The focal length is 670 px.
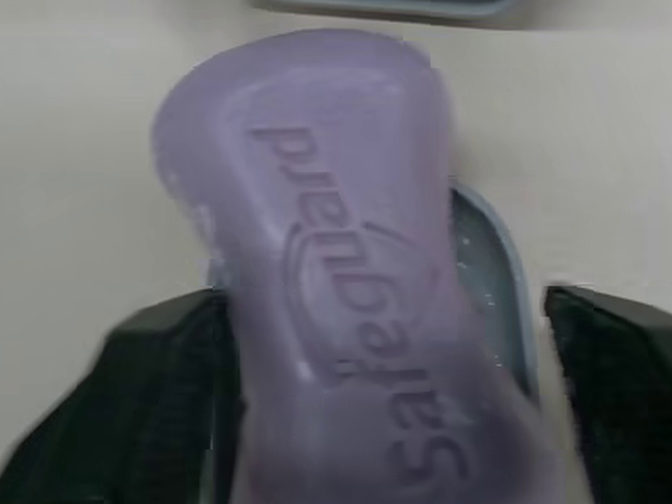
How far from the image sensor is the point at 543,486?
0.09 metres

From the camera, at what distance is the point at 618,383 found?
0.254 ft

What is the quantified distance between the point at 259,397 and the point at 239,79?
0.153 feet

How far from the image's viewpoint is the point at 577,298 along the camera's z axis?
9.1 centimetres

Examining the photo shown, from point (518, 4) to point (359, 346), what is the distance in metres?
0.10

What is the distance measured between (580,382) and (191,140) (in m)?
0.06

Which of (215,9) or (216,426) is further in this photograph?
(215,9)

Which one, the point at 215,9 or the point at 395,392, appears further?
the point at 215,9

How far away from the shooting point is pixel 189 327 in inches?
3.24

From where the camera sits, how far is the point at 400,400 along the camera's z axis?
0.08 meters

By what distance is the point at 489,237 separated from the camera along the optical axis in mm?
115

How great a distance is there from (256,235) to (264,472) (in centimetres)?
3.1

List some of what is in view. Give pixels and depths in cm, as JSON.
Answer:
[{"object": "soap bar", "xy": [341, 344], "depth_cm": 8.5}, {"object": "case tray", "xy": [504, 256], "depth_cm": 11.3}]

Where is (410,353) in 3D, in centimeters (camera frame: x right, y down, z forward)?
(0.9, 1.3, 8.5)

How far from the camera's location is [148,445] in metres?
0.07

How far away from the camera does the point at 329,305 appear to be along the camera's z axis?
0.286 feet

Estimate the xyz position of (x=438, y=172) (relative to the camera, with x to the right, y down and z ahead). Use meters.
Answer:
(0.015, -0.012, 0.099)
